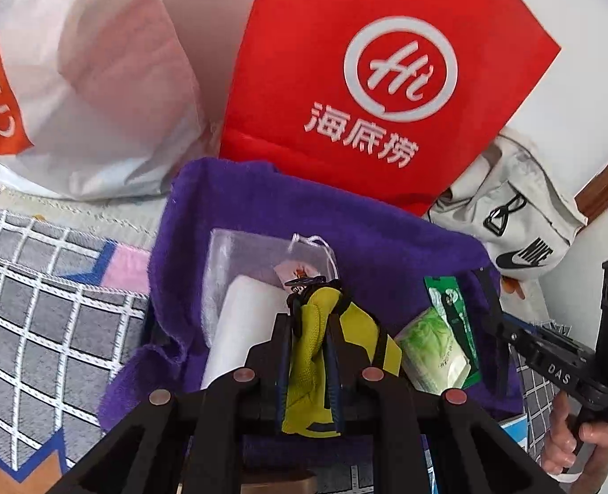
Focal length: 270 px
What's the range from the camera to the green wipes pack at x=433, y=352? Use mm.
189 millimeters
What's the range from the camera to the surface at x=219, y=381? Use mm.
74 millimeters
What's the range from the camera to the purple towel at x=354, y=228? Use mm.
254 millimeters
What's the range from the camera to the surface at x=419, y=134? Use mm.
198 millimeters
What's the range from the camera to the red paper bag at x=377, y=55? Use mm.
148 millimeters
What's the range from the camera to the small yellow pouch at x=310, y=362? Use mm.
106 millimeters
